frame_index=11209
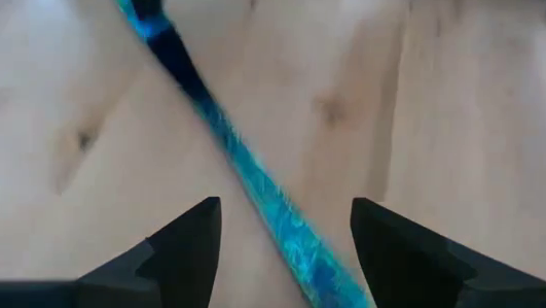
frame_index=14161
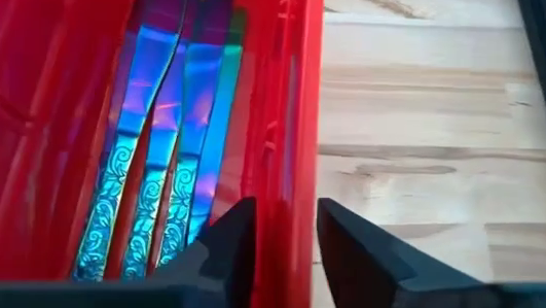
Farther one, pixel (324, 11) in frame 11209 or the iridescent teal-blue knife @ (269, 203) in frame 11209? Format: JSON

{"answer": "pixel (324, 11) in frame 11209"}

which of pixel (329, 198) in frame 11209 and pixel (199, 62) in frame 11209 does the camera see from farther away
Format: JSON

{"answer": "pixel (199, 62) in frame 11209"}

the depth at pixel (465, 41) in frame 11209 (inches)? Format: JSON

{"answer_in": 8.4}

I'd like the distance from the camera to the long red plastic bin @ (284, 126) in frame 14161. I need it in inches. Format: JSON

{"answer_in": 3.7}

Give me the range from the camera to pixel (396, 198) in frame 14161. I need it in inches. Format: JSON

{"answer_in": 7.3}

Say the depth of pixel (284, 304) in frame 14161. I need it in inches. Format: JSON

{"answer_in": 3.0}

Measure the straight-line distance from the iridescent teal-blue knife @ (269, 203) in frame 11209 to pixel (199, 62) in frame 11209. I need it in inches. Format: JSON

{"answer_in": 3.5}

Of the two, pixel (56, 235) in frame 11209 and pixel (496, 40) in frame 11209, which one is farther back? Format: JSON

{"answer": "pixel (496, 40) in frame 11209"}

